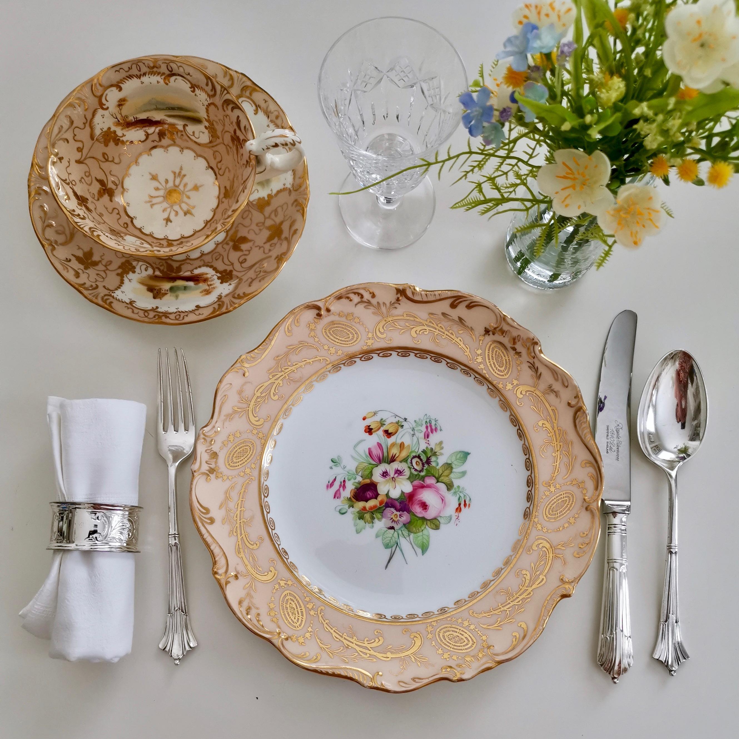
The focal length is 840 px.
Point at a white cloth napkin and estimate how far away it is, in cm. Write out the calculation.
Location: (91, 576)
Endpoints: (82, 658), (100, 399)
Span in pixels = √((100 − 82)² + (658 − 399)²) = 260 px
True span ≈ 13.5 cm
Distance = focal length × true span ÷ span in pixels = 840 × 13.5 ÷ 260 = 43.6 cm
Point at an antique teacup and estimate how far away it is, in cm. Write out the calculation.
Location: (159, 156)
Endpoints: (50, 158), (301, 154)
Span in pixels = √((301 − 50)² + (158 − 154)²) = 251 px
True span ≈ 14.2 cm
Distance = focal length × true span ÷ span in pixels = 840 × 14.2 ÷ 251 = 47.5 cm
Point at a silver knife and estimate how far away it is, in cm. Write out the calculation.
Location: (616, 490)
Endpoints: (613, 680), (619, 313)
Span in pixels = √((619 − 613)² + (680 − 313)²) = 367 px
True span ≈ 20.0 cm
Distance = focal length × true span ÷ span in pixels = 840 × 20.0 ÷ 367 = 45.8 cm
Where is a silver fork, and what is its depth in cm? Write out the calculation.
Location: (172, 455)
Endpoints: (174, 351), (176, 664)
Span in pixels = √((176 − 174)² + (664 − 351)²) = 313 px
True span ≈ 17.0 cm
Distance = focal length × true span ÷ span in pixels = 840 × 17.0 ÷ 313 = 45.6 cm
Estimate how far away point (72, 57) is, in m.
0.516
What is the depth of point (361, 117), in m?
0.489
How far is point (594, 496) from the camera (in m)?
0.444
